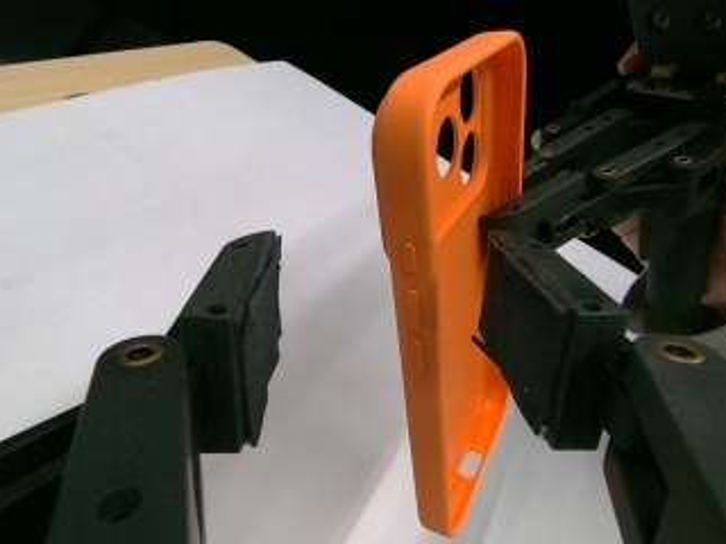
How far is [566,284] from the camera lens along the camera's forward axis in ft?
0.286

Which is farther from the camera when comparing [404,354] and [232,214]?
[232,214]

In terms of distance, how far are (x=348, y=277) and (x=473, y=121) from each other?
0.218 metres

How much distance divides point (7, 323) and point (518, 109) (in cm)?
25.1

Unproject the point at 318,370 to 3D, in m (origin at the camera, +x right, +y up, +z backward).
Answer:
(-0.026, -0.058, -0.287)

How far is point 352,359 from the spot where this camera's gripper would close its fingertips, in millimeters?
194

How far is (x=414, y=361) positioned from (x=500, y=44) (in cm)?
8.6

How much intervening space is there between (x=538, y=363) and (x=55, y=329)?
24.4 cm

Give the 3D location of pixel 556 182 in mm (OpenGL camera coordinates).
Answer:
(66, 30, -168)

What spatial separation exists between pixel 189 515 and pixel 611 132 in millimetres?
202

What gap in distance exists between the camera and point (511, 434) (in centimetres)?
30.6

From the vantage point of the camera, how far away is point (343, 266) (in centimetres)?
36.1

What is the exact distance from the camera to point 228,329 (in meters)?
0.075

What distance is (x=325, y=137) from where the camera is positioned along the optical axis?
1.610ft

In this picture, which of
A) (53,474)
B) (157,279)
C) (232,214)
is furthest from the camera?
(232,214)

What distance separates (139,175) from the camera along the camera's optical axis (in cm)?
34.9

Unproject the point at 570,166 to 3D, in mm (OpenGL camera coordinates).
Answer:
(81, 41, -193)

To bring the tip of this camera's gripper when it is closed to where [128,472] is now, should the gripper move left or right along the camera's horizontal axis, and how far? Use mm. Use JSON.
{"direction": "left", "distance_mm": 32}

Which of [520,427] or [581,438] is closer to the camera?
[581,438]

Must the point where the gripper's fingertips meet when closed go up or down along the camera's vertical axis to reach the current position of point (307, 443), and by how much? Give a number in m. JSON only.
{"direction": "down", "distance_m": 0.080}

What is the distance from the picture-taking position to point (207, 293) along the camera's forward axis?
0.269 ft

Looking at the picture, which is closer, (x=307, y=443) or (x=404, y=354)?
(x=404, y=354)

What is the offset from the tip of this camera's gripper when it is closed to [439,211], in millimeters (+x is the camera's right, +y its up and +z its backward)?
(14, 24, -25)

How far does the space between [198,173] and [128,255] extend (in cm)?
10.5

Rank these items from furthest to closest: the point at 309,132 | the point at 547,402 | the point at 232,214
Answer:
the point at 309,132 > the point at 232,214 > the point at 547,402

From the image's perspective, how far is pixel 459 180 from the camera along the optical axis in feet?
0.486

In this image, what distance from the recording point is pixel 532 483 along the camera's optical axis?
0.284 metres
